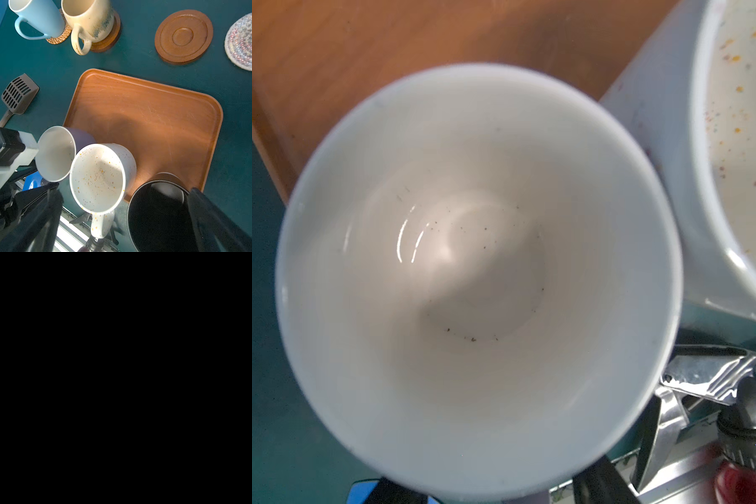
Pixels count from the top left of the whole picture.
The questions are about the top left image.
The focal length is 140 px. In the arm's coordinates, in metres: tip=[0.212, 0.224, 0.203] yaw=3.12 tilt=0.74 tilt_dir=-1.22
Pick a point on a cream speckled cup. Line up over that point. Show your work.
Cream speckled cup: pixel (98, 178)
Going straight down, the gripper lands at: (151, 165)
Offset right in the picture ≈ -0.103 m
Offset up in the picture ≈ -0.023 m
Picture right, in the arm's axes = (cos(yaw), sin(yaw)) = (cos(3.12), sin(3.12)) = (-1.000, 0.022)
Picture up, in the arm's axes = (-sin(yaw), cos(yaw)) = (-0.022, -1.000)
Move = offset right · picture right + offset up · picture up = -0.103 · (-1.000, 0.022) + (-0.023) · (-0.022, -1.000) = (0.104, 0.021) m
Goal = tip + move = (0.212, 0.224) + (0.104, 0.021) = (0.316, 0.245) m
Distance to move = √(0.104² + 0.021²) = 0.106 m
Already lined up (within 0.02 m)? 0.106 ≥ 0.02, so no
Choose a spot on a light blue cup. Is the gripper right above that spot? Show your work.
Light blue cup: pixel (41, 19)
Going straight down, the gripper lands at: (151, 165)
Offset right in the picture ≈ -0.236 m
Offset up in the picture ≈ 0.311 m
Picture right, in the arm's axes = (cos(yaw), sin(yaw)) = (cos(3.12), sin(3.12)) = (-1.000, 0.022)
Picture up, in the arm's axes = (-sin(yaw), cos(yaw)) = (-0.022, -1.000)
Move = offset right · picture right + offset up · picture up = -0.236 · (-1.000, 0.022) + 0.311 · (-0.022, -1.000) = (0.229, -0.316) m
Goal = tip + move = (0.212, 0.224) + (0.229, -0.316) = (0.441, -0.092) m
Distance to move = √(0.229² + (-0.316)²) = 0.390 m
Lined up (within 0.02 m)? 0.390 ≥ 0.02, so no
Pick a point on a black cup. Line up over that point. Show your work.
Black cup: pixel (157, 207)
Going straight down, the gripper lands at: (151, 165)
Offset right in the picture ≈ 0.007 m
Offset up in the picture ≈ -0.064 m
Picture right, in the arm's axes = (cos(yaw), sin(yaw)) = (cos(3.12), sin(3.12)) = (-1.000, 0.022)
Picture up, in the arm's axes = (-sin(yaw), cos(yaw)) = (-0.022, -1.000)
Move = offset right · picture right + offset up · picture up = 0.007 · (-1.000, 0.022) + (-0.064) · (-0.022, -1.000) = (-0.006, 0.064) m
Goal = tip + move = (0.212, 0.224) + (-0.006, 0.064) = (0.206, 0.288) m
Distance to move = √((-0.006)² + 0.064²) = 0.064 m
Already lined up (within 0.02 m)? 0.064 ≥ 0.02, so no
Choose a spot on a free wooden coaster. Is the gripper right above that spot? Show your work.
Free wooden coaster: pixel (184, 35)
Going straight down, the gripper lands at: (151, 165)
Offset right in the picture ≈ 0.078 m
Offset up in the picture ≈ 0.241 m
Picture right, in the arm's axes = (cos(yaw), sin(yaw)) = (cos(3.12), sin(3.12)) = (-1.000, 0.022)
Picture up, in the arm's axes = (-sin(yaw), cos(yaw)) = (-0.022, -1.000)
Move = offset right · picture right + offset up · picture up = 0.078 · (-1.000, 0.022) + 0.241 · (-0.022, -1.000) = (-0.083, -0.239) m
Goal = tip + move = (0.212, 0.224) + (-0.083, -0.239) = (0.129, -0.015) m
Distance to move = √((-0.083)² + (-0.239)²) = 0.253 m
Lined up (within 0.02 m)? 0.253 ≥ 0.02, so no
